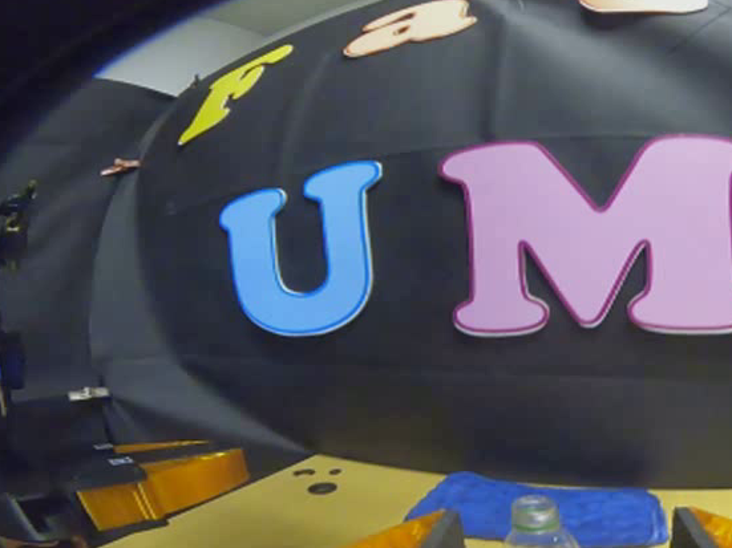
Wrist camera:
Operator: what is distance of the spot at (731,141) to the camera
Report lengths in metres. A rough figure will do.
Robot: 0.42 m
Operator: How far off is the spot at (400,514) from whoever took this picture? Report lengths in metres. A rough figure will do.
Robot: 0.64 m
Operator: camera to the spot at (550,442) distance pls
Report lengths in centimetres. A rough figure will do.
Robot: 58 cm
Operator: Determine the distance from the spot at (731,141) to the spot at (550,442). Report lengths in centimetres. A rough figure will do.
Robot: 59 cm
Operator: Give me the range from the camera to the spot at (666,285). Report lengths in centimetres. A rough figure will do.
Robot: 48 cm
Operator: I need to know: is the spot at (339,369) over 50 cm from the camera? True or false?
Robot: true
